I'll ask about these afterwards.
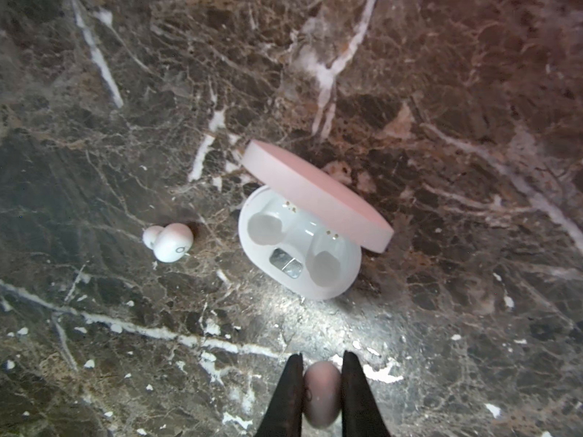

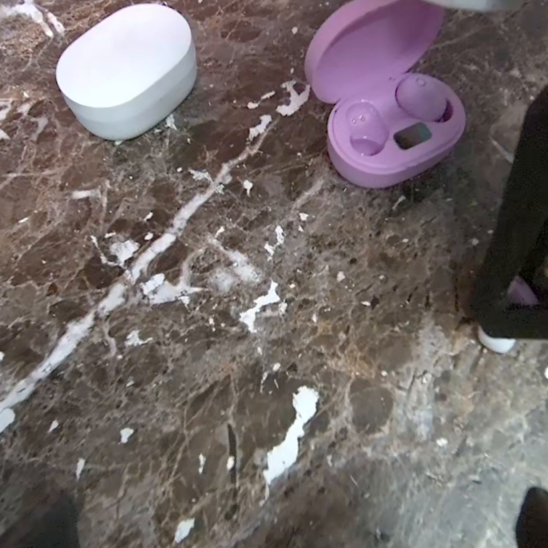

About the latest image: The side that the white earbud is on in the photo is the right.
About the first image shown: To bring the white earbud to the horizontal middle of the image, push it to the right.
